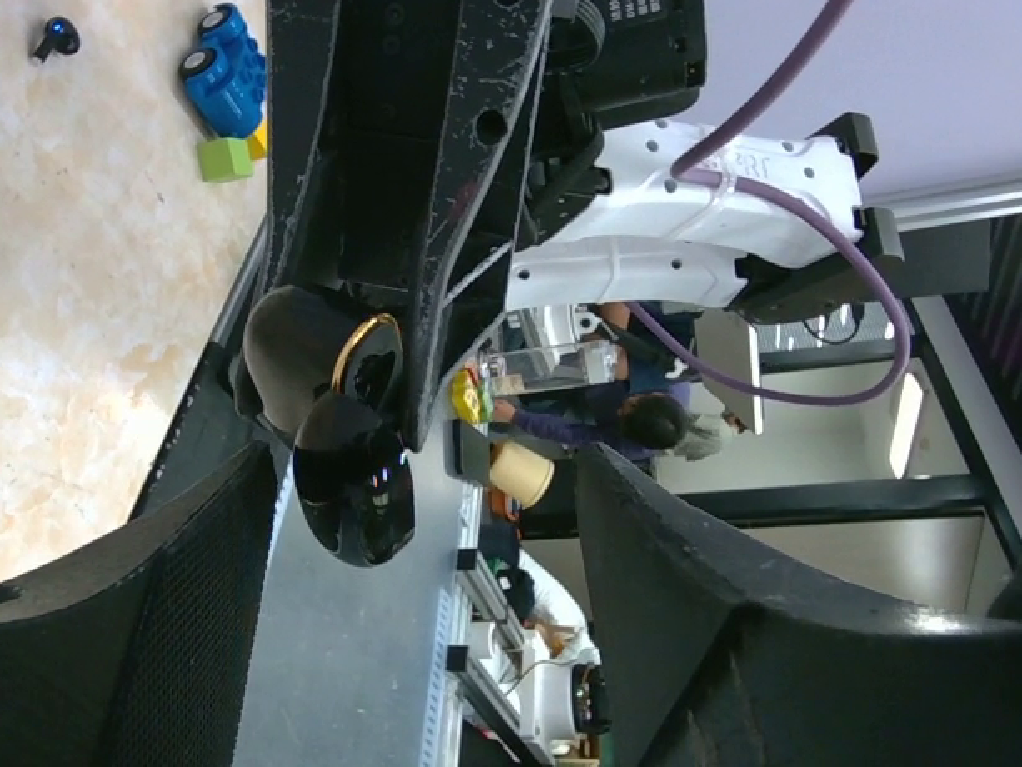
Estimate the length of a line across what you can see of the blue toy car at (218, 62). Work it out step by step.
Real size ≈ 8.1 cm
Edges: (198, 26), (256, 129)
Size in the image = √((256 − 198)² + (129 − 26)²) = 118 px
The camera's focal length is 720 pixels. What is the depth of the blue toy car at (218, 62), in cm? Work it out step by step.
Depth = focal length × real size ÷ size in the image = 720 × 8.1 ÷ 118 = 49.4 cm
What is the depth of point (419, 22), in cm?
18.7
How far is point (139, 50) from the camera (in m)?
0.444
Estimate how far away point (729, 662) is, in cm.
7.4
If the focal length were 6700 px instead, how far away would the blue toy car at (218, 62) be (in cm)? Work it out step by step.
Depth = focal length × real size ÷ size in the image = 6700 × 8.1 ÷ 118 = 459.9 cm
